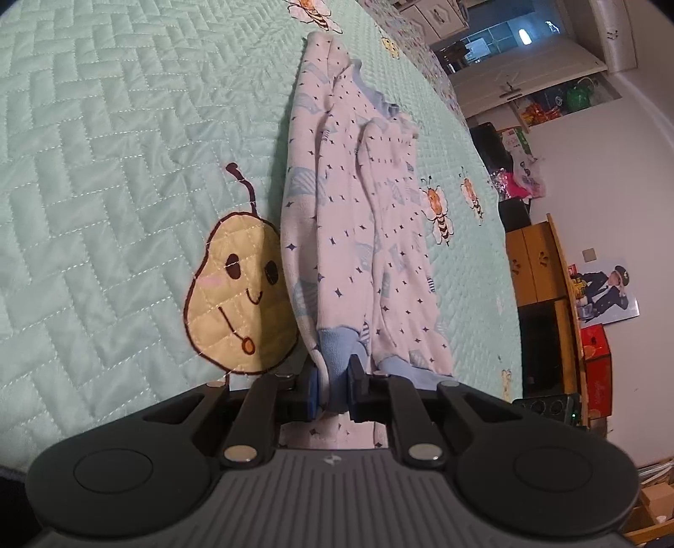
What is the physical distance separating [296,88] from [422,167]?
0.909 feet

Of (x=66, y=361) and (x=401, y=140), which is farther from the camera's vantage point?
(x=401, y=140)

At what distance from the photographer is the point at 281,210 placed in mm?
202

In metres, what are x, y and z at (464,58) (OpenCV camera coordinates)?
(2.026, -3.459, 3.522)

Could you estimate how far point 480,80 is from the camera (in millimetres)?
2315

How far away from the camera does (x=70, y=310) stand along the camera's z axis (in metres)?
0.095

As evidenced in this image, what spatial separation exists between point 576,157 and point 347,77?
240.7cm

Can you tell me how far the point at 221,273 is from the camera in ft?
0.517

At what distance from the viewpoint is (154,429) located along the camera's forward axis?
6.3cm

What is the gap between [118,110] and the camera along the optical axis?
123 mm

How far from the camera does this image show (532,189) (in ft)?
5.924

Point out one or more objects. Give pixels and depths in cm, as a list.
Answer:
- quilt (105,147): 11.6 cm
- wooden cabinet (535,261): 131.3 cm
- garment (354,219): 22.0 cm

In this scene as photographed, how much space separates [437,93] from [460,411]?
1.082m

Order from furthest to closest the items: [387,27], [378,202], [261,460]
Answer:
[387,27], [378,202], [261,460]

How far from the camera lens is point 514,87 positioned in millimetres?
1973

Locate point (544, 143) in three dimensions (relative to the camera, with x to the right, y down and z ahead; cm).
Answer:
(171.7, -114.8, 189.7)

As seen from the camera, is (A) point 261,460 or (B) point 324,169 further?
(B) point 324,169
